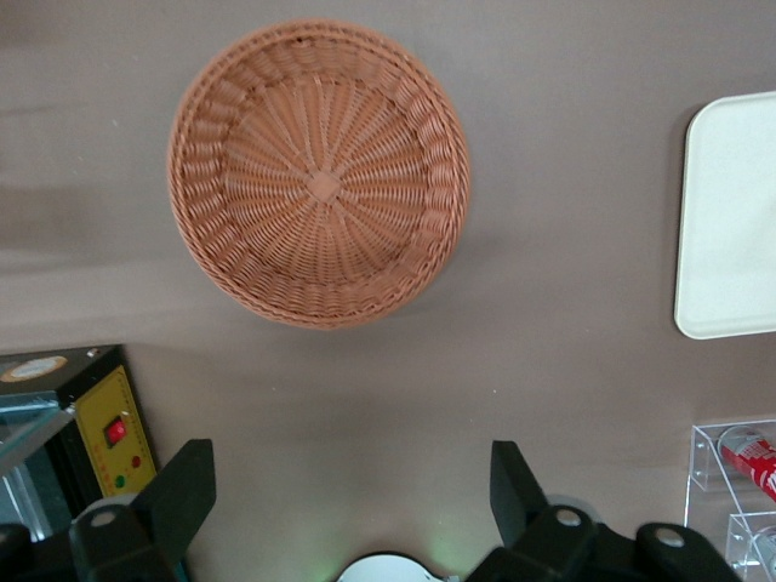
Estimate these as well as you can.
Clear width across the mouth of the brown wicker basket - 273 millimeters
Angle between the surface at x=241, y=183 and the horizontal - 9 degrees
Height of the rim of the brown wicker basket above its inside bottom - 50 millimeters
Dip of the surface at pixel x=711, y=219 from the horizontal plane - 1 degree
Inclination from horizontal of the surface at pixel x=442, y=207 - 56 degrees
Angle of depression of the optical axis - 73 degrees
